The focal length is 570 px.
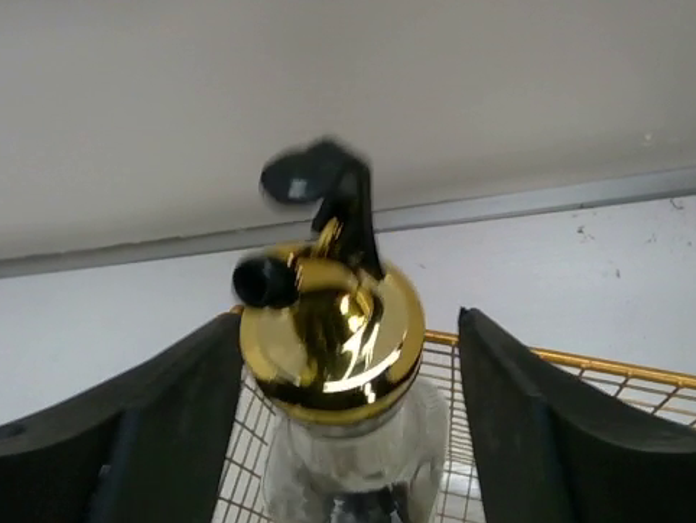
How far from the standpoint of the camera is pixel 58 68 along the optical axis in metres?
0.36

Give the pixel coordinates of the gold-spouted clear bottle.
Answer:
(340,377)

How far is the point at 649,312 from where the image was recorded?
1.341 ft

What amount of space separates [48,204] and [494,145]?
0.36 m

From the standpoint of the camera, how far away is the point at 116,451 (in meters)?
0.08

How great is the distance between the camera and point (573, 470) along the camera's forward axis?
0.07 metres

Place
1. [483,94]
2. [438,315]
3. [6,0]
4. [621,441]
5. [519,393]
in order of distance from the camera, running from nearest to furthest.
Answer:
[621,441] → [519,393] → [6,0] → [483,94] → [438,315]

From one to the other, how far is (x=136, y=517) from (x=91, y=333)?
0.42 meters

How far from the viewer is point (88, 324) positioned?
476mm

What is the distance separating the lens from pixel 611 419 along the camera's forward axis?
76 mm

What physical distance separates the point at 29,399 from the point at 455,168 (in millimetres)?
381

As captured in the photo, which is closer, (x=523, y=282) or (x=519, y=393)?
(x=519, y=393)

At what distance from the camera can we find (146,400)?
0.297 feet

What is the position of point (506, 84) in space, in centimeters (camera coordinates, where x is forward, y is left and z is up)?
(39.1, -11.1, 12.4)

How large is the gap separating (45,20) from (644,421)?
14.59 inches

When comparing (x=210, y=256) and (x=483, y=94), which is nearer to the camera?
(x=483, y=94)

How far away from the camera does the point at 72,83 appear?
36.9cm

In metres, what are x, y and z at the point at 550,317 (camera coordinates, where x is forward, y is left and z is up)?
(0.419, -0.151, -0.041)
